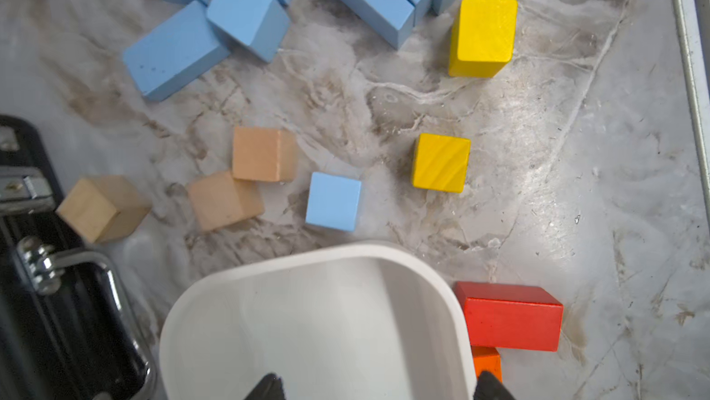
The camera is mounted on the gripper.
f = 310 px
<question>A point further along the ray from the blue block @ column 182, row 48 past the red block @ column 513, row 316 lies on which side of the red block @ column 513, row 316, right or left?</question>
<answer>Right</answer>
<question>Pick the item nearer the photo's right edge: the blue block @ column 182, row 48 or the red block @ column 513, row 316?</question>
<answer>The red block</answer>
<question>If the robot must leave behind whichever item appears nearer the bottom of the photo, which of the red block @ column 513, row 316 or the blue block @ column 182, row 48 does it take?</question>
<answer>The blue block</answer>
